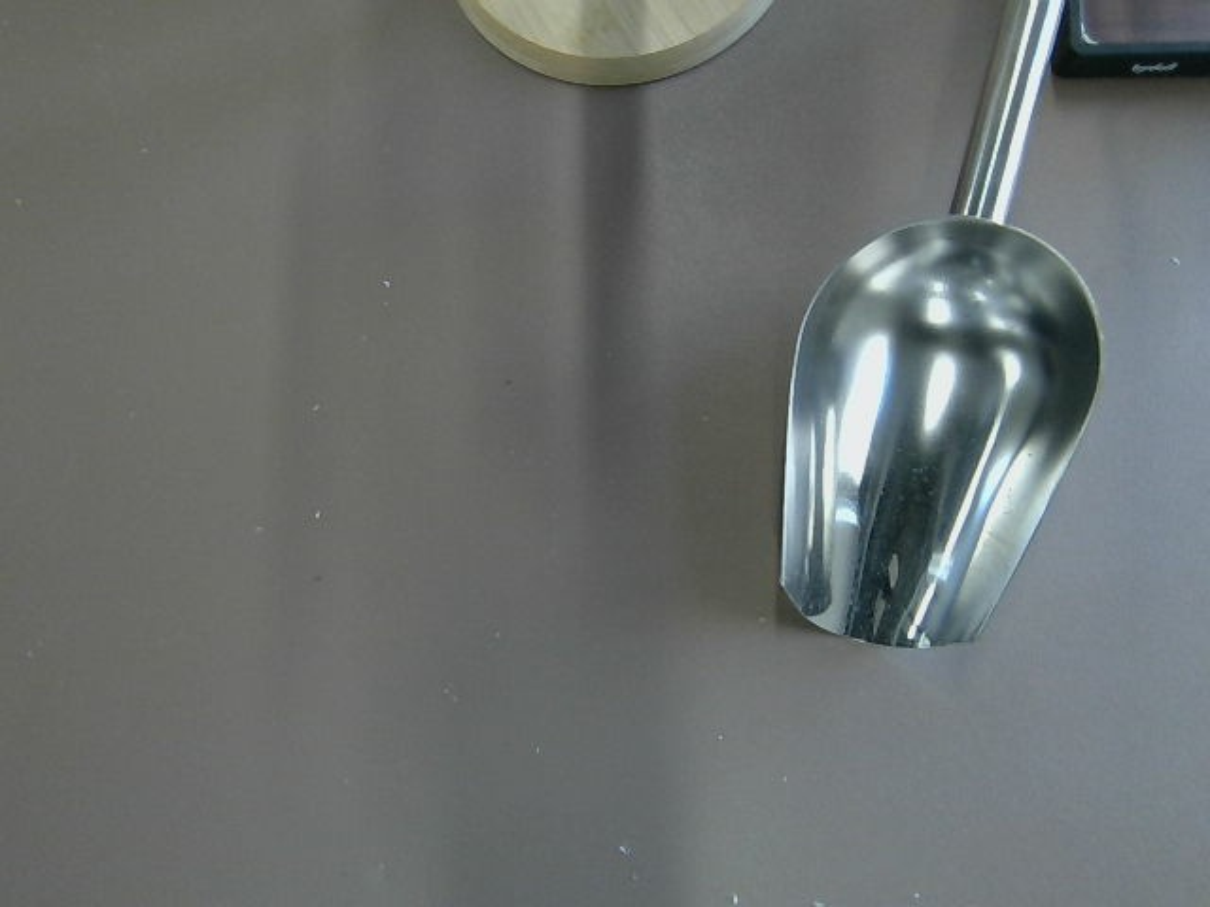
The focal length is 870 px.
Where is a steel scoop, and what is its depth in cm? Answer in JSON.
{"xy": [936, 435], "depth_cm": 30.4}
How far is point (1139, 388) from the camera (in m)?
0.32
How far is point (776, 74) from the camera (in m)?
0.34
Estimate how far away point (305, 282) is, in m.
0.35
